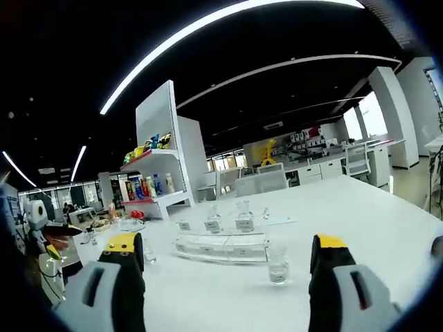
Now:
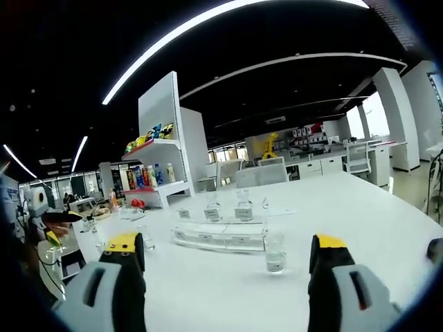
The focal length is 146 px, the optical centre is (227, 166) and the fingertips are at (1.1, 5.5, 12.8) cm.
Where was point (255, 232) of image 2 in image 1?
[256, 243]
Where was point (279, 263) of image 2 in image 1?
[282, 274]
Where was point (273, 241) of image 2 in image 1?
[275, 252]
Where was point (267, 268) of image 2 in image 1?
[270, 279]
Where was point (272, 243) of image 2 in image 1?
[275, 255]
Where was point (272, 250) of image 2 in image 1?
[275, 261]
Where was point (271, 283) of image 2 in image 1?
[274, 294]
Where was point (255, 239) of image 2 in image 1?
[256, 250]
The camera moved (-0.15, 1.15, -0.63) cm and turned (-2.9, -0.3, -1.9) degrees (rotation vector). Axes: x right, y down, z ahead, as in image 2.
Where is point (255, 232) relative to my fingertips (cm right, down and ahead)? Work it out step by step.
In image 1: (256, 243)
Lens distortion: too large to triangulate
Depth by eye ≈ 35.6 cm
Right of the camera ≈ 7.3 cm
Down from the camera ≈ 17.5 cm
From the fingertips = (right, down, depth) − fingertips = (7.3, 17.5, 35.6) − (1.1, 5.5, 12.8) = (6.2, 12.0, 22.8) cm
Between the fingers? no
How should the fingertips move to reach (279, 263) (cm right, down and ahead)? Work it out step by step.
In image 1: (282, 274)
Lens distortion: too large to triangulate
Depth by eye ≈ 22.9 cm
Right of the camera ≈ 10.2 cm
Down from the camera ≈ 19.1 cm
From the fingertips = (right, down, depth) − fingertips = (10.2, 19.1, 22.9) − (1.1, 5.5, 12.8) = (9.1, 13.6, 10.1) cm
Between the fingers? no
